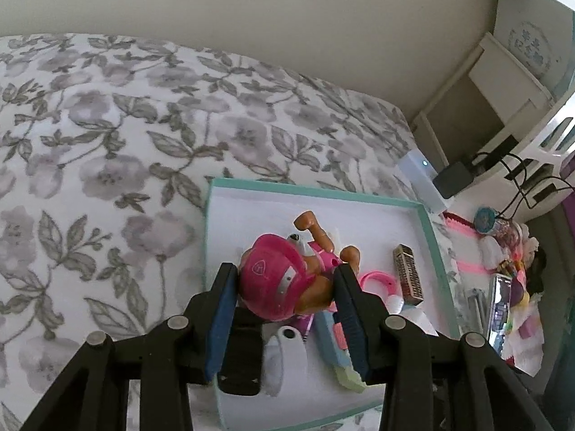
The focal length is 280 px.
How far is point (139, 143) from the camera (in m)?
0.269
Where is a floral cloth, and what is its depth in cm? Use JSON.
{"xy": [72, 155], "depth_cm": 23.0}
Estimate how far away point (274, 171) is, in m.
0.320
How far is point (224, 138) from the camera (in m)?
0.316
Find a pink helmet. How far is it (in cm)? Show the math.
Pixel: (273, 273)
Endpoints: (243, 261), (301, 294)
Size in the image = sqrt((301 - 243)^2 + (294 - 261)^2) = 67 px
Real size ≈ 2.6 cm
Distance = focal length * real size / size in the image = 280 * 2.6 / 67 = 10.9 cm
